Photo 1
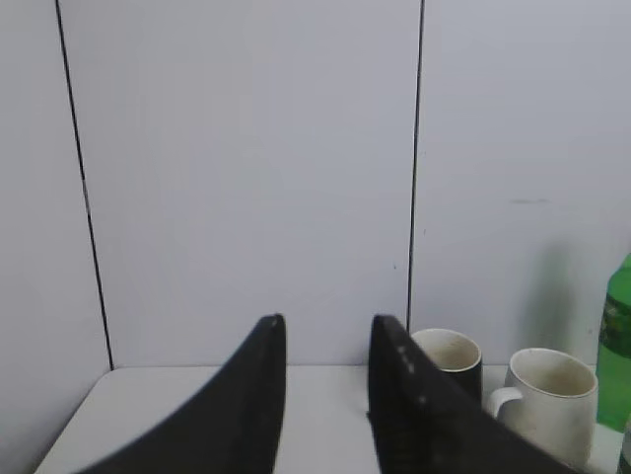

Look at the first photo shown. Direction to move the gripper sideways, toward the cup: right.
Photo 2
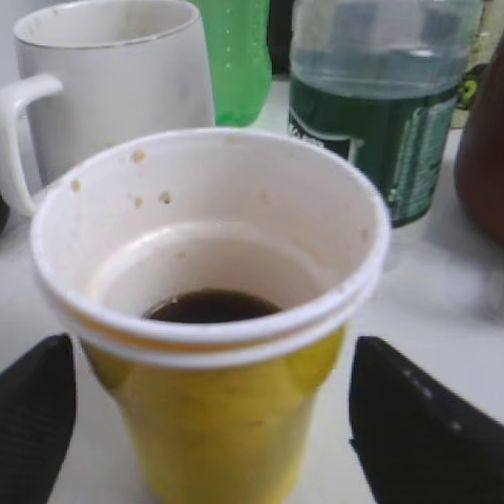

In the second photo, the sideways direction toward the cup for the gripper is left.
